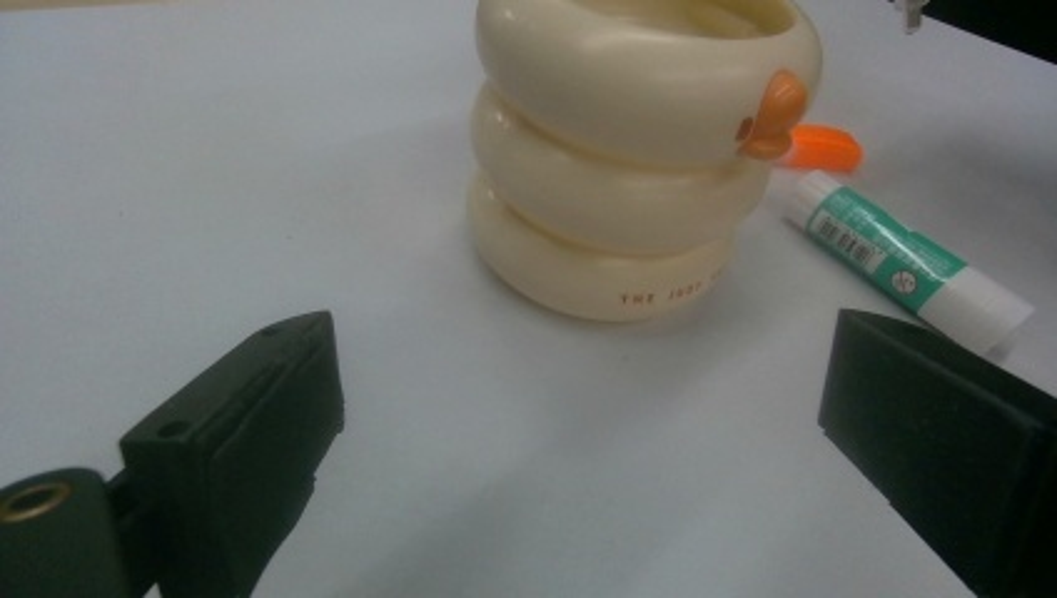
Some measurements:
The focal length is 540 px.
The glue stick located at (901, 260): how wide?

About 26 millimetres

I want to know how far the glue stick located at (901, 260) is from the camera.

About 214 millimetres

